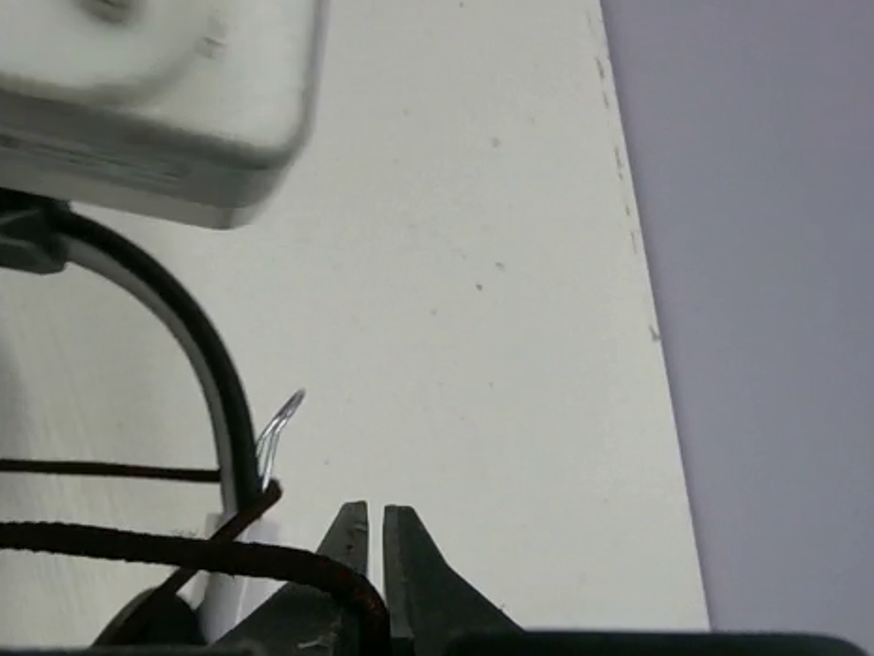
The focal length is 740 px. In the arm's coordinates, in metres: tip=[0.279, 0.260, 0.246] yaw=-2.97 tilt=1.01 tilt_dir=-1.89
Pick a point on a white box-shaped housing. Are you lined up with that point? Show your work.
White box-shaped housing: at (107, 57)
Spot straight below the gripper: (46, 431)
Offset right in the image ≈ -0.062 m (as if seen from straight overhead; perspective puts the point's pixel right of the landing spot)
Offset up in the image ≈ 0.059 m
Image right, in the arm's axes = (cos(yaw), sin(yaw)) = (cos(-2.97), sin(-2.97)) = (-0.985, -0.171)
Image up, in the arm's axes = (-sin(yaw), cos(yaw)) = (0.171, -0.985)
Move = offset right · image right + offset up · image up = -0.062 · (-0.985, -0.171) + 0.059 · (0.171, -0.985) = (0.071, -0.048) m
Goal = tip + move = (0.279, 0.260) + (0.071, -0.048) = (0.350, 0.212) m
Length of the move = √(0.071² + (-0.048)²) = 0.086 m
Lined up (within 0.02 m)? 0.086 ≥ 0.02, so no
